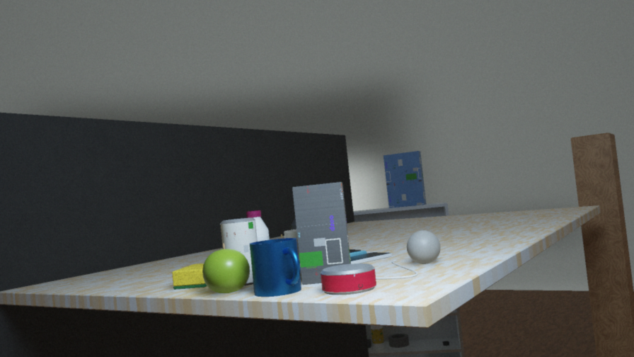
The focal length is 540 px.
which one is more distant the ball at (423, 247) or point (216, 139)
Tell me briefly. The more distant is point (216, 139).
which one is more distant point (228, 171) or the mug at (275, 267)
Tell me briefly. The more distant is point (228, 171).
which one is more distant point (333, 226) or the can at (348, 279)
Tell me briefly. The more distant is point (333, 226).
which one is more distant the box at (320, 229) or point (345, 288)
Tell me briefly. The more distant is the box at (320, 229).
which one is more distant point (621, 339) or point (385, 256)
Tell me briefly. The more distant is point (621, 339).
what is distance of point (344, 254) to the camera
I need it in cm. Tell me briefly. I'd estimate 92.8 cm.
